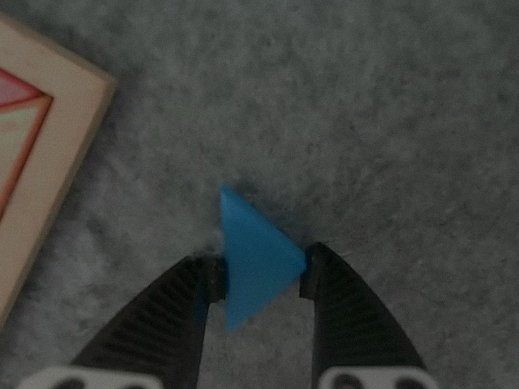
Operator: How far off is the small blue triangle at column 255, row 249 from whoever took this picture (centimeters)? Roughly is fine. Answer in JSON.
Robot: {"answer_cm": 11}
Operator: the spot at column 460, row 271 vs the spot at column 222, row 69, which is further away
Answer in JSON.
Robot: {"answer": "spot at column 460, row 271"}
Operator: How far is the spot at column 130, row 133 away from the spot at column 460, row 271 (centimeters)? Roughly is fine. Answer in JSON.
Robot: {"answer_cm": 11}
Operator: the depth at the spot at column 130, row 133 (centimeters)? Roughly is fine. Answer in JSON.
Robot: {"answer_cm": 10}
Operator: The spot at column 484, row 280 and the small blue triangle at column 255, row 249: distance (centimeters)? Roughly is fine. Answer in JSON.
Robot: {"answer_cm": 8}
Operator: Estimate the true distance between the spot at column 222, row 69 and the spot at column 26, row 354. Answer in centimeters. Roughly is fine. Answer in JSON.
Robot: {"answer_cm": 11}
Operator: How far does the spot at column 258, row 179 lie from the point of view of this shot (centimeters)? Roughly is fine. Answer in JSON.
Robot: {"answer_cm": 11}
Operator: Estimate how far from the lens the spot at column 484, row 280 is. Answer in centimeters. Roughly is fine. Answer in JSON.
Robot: {"answer_cm": 13}
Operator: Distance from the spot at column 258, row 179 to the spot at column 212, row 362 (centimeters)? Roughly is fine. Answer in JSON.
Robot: {"answer_cm": 7}
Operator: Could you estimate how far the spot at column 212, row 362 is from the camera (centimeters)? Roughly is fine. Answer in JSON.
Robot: {"answer_cm": 13}
